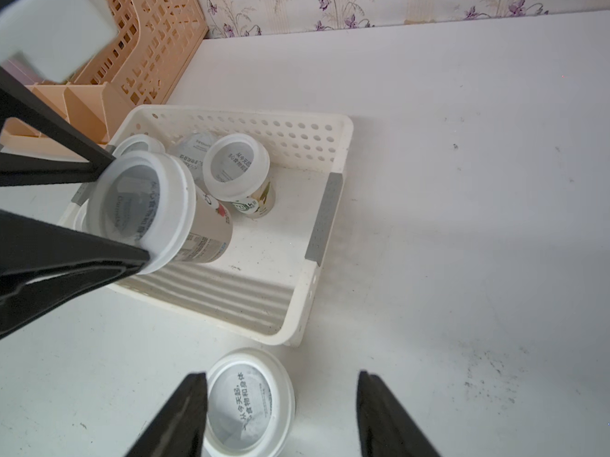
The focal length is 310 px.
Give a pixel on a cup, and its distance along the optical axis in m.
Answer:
[249,408], 0.228 m

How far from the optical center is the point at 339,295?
1.031 feet

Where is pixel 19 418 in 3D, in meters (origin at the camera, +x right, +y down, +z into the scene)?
(-0.314, 0.195, 0.318)

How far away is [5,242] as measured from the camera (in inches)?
3.73

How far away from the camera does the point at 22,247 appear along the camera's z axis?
9.9 cm

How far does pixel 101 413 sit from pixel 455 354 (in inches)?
13.55

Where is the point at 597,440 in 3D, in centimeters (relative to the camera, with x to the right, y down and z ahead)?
(20.1, 13.7, 24.1)

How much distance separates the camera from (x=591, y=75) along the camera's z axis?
0.370 meters

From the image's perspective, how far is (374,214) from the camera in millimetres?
346

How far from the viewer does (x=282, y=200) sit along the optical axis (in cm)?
37.4

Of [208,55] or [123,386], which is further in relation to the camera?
[208,55]

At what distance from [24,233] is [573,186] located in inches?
16.46

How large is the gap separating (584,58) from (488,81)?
10.0 centimetres

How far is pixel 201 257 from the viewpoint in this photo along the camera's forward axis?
21.8 centimetres

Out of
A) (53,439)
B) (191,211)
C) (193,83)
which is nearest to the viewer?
(191,211)

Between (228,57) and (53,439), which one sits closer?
(53,439)

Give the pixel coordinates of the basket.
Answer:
(308, 304)

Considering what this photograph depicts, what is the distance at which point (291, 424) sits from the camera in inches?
8.56

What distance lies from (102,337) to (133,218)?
0.249 metres
